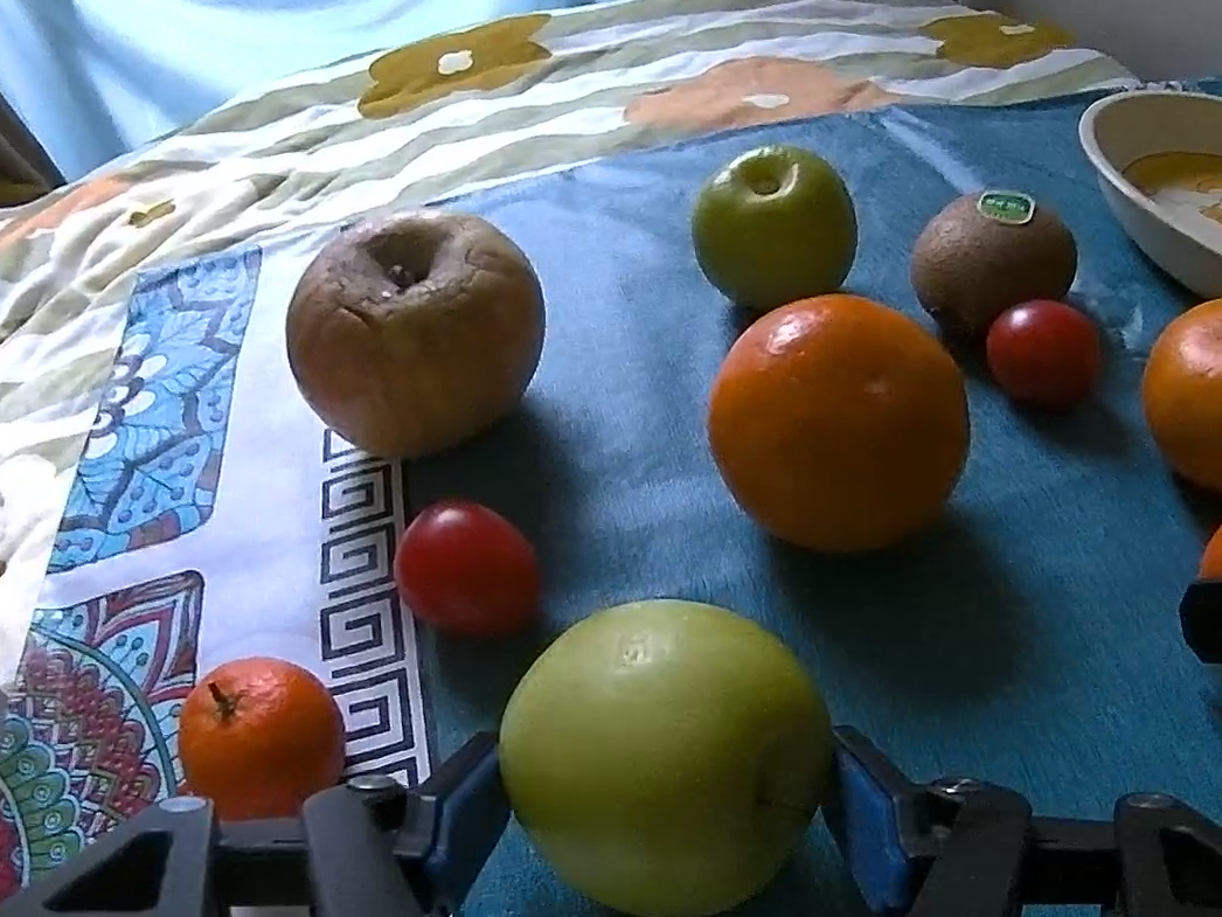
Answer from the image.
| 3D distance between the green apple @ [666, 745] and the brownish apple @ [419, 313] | 14 centimeters. |
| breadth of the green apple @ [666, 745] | 5 centimeters. |
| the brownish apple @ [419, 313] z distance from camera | 21 centimeters. |
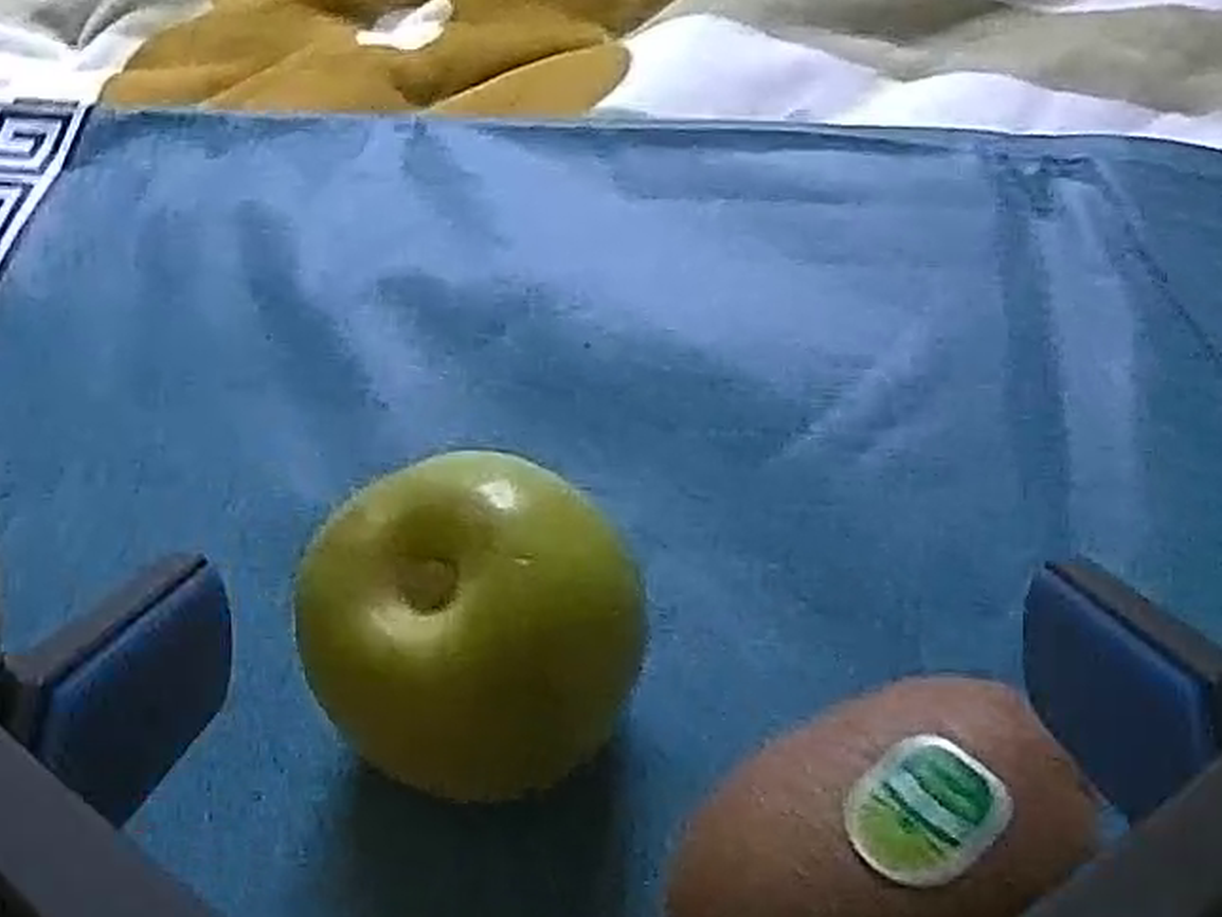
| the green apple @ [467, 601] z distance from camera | 19 centimeters. |
